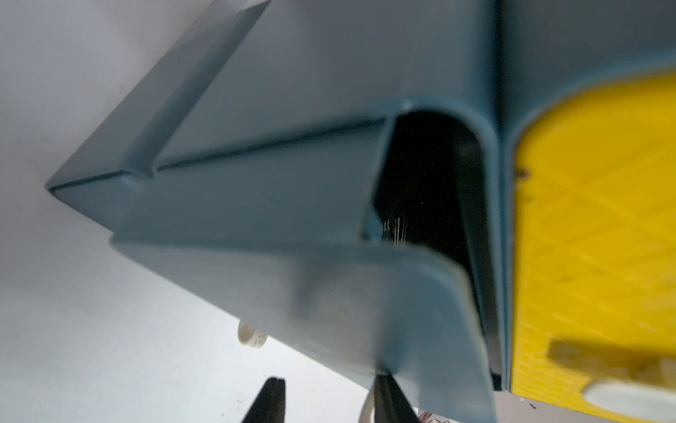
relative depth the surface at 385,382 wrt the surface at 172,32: -0.072 meters.
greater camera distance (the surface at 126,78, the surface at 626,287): The surface at 126,78.
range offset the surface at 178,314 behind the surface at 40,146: 0.045 meters.
